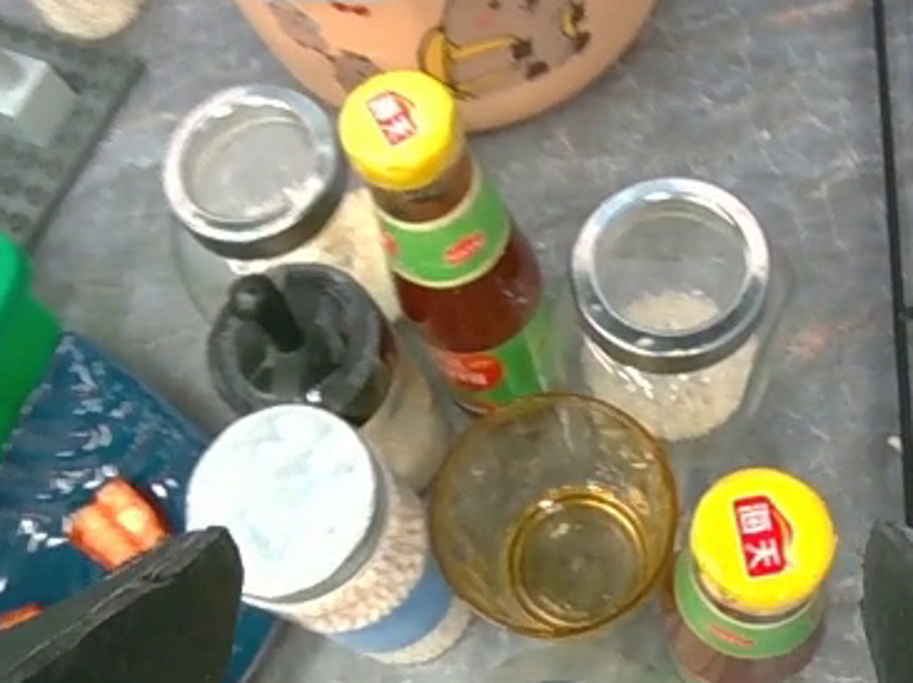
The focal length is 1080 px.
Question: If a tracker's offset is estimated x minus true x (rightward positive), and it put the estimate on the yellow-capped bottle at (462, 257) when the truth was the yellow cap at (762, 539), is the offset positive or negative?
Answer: negative

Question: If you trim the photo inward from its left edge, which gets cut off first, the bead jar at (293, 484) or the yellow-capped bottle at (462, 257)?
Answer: the bead jar

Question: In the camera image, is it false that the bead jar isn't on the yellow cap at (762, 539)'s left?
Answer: yes

